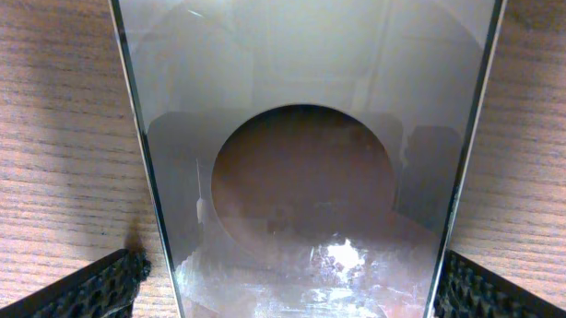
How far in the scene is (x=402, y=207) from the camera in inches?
3.09

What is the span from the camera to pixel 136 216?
0.09 metres

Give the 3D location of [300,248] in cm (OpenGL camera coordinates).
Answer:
(0.5, -2.5, -8.3)

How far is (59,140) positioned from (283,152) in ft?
0.20

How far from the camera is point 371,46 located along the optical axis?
64 millimetres

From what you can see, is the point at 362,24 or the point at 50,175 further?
the point at 50,175

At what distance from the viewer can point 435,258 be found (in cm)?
8.5

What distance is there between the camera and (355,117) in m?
0.07

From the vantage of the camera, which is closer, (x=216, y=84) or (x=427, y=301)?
(x=216, y=84)

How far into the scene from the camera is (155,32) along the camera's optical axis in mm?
64

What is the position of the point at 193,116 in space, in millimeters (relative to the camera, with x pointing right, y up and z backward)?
(-21, 10, -70)

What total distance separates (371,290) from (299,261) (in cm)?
2.5

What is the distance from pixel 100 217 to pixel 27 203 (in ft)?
0.07

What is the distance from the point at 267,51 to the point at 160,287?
0.277 ft

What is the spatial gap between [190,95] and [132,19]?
19 mm

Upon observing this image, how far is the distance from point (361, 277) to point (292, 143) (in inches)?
1.84

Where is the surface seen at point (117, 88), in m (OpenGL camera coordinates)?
(-0.041, 0.018, -0.074)

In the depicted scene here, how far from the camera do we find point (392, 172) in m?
0.07

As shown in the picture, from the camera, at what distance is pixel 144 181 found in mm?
85

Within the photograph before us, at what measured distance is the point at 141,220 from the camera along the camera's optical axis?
0.09 m
